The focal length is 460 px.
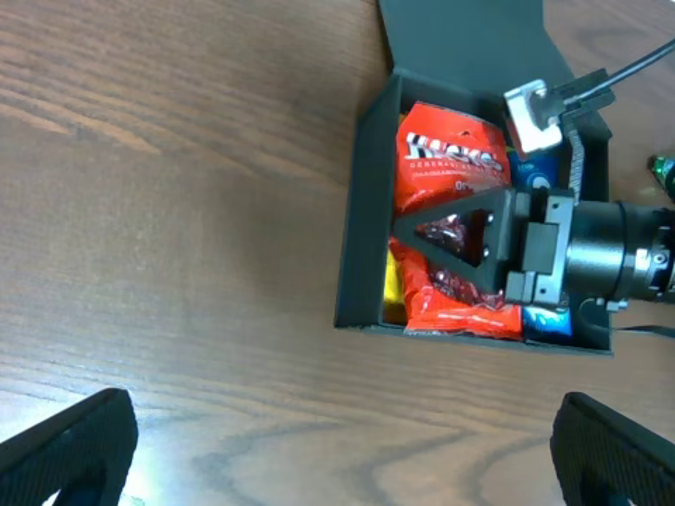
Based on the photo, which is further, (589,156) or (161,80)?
(589,156)

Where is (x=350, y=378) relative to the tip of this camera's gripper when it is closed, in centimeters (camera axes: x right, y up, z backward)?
(1.1, -6.5, -26.2)

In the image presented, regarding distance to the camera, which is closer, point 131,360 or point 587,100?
point 587,100

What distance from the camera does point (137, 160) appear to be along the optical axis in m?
0.336

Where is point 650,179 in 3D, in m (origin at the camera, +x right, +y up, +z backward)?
(0.346, 0.082, -0.499)

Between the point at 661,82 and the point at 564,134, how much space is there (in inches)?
15.65

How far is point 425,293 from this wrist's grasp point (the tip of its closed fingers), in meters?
0.212

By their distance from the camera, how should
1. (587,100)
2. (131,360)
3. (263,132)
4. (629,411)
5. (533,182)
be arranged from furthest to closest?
(629,411), (263,132), (533,182), (131,360), (587,100)

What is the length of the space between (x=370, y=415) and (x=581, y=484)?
28.6cm

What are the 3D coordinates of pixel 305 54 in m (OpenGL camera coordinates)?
(-0.027, 0.172, -0.393)

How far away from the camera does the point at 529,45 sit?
43.5 centimetres

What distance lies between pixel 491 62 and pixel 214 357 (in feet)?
1.071

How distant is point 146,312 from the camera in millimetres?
321

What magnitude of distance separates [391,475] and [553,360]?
18.5 centimetres

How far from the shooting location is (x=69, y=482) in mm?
76

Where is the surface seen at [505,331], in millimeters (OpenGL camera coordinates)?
(118, -55, -320)

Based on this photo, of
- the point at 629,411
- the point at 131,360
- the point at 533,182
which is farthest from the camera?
the point at 629,411

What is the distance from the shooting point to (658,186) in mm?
501

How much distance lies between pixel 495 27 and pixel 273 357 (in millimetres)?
365

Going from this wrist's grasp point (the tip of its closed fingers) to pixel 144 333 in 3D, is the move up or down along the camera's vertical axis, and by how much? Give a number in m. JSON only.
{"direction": "down", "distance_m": 0.023}

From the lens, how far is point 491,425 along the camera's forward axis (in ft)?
1.272

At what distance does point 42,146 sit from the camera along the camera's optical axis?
31.8cm

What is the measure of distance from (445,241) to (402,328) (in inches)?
2.51

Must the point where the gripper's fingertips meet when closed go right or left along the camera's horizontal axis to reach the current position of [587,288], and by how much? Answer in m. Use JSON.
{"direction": "right", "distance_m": 0.144}

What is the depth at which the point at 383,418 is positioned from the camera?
1.181ft

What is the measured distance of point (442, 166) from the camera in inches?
12.56

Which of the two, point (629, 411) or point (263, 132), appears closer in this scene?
point (263, 132)
